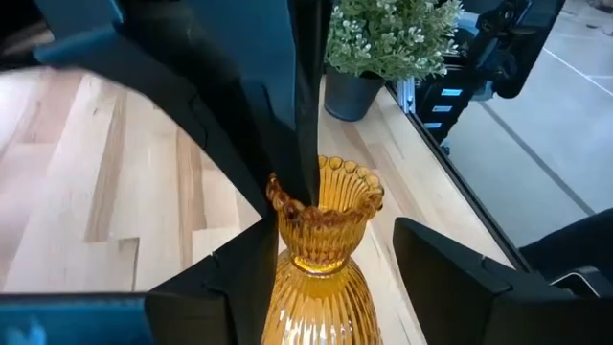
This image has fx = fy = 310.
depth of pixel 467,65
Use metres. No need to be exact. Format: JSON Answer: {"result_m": 0.60}
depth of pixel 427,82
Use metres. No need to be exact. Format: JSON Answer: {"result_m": 0.58}
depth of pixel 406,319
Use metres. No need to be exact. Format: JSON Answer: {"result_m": 0.27}
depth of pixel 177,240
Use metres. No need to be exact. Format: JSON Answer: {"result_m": 0.28}
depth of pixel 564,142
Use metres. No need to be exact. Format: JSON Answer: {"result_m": 1.89}
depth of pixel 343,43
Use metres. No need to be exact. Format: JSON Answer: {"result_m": 0.33}
